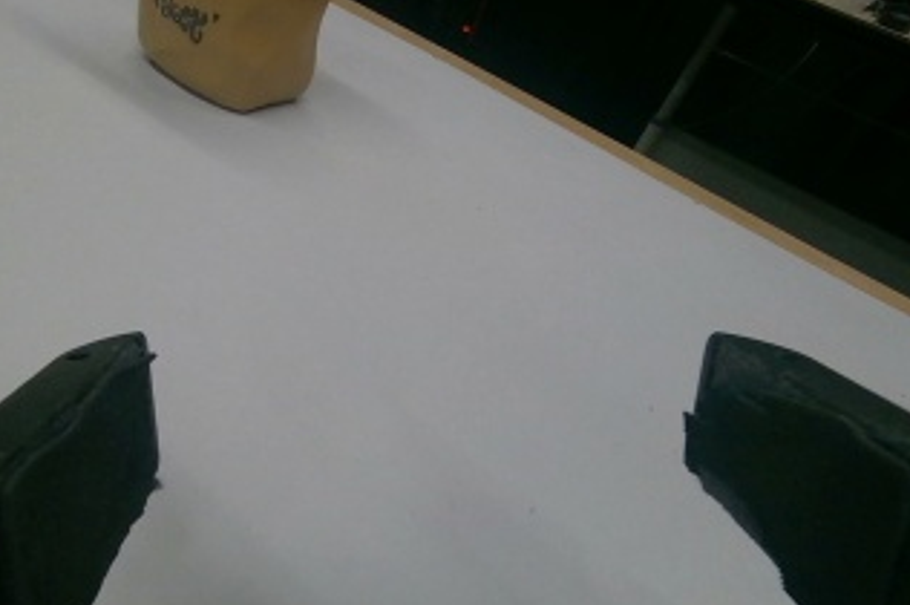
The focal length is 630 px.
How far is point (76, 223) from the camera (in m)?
0.201
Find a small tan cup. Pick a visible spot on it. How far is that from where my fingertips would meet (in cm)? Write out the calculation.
Where the fingertips would meet: at (419, 356), depth: about 11.2 cm
Small tan cup: at (234, 30), depth: about 26.4 cm
Forward = object depth - fingertip depth = 26.4 - 11.2 = 15.2 cm
Right of the fingertips: about -6.6 cm
Down from the fingertips: about -12.9 cm
Straight-line distance = sqrt(forward^2 + right^2 + down^2) = sqrt(15.2^2 + (-6.6)^2 + (-12.9)^2) = 21.0 cm
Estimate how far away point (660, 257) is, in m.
0.304
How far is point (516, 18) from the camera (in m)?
1.734
